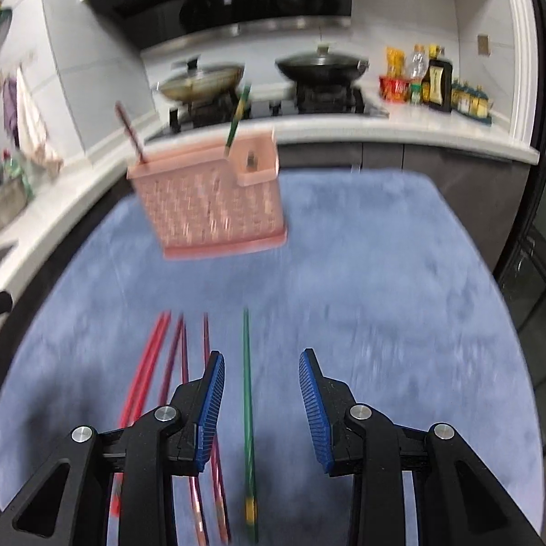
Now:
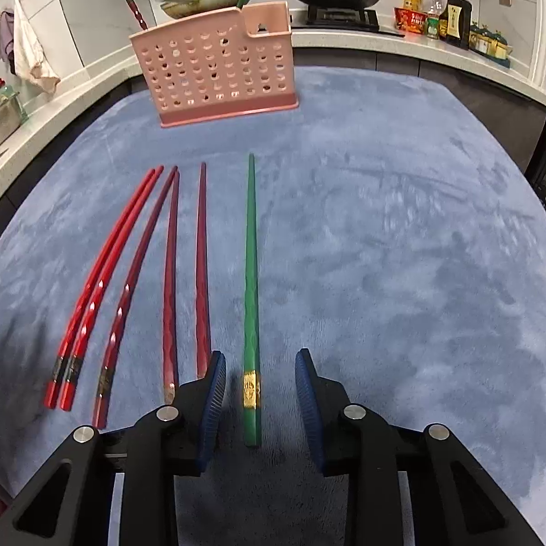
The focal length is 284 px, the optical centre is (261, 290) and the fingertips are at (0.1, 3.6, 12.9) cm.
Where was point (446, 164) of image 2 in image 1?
[416, 300]
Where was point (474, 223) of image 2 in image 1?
[432, 364]
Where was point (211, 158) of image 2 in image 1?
[211, 308]
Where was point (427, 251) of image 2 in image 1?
[384, 402]
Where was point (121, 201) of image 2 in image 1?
[138, 345]
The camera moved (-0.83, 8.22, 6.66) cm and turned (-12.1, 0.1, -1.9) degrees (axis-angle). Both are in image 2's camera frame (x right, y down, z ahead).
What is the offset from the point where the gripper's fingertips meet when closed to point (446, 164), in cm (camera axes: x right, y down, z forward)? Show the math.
Same point in image 1: (416, 300)
Lens distortion: too large to triangulate
Depth by eye ≈ 21.7 cm
Right of the camera ≈ 18.4 cm
Down from the camera ≈ -12.5 cm
From the fingertips = (right, down, depth) - fingertips = (18.4, -12.5, 21.7) - (0.1, 3.6, 12.9) = (18.3, -16.1, 8.8) cm
Between the fingers? no
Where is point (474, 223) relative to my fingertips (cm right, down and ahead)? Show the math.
Same point in image 1: (432, 364)
Lens distortion: too large to triangulate
Depth by eye ≈ 17.7 cm
Right of the camera ≈ 17.2 cm
Down from the camera ≈ -5.4 cm
From the fingertips = (right, down, depth) - fingertips = (17.2, -5.4, 17.7) - (0.1, 3.6, 12.9) = (17.1, -9.0, 4.8) cm
Between the fingers? no
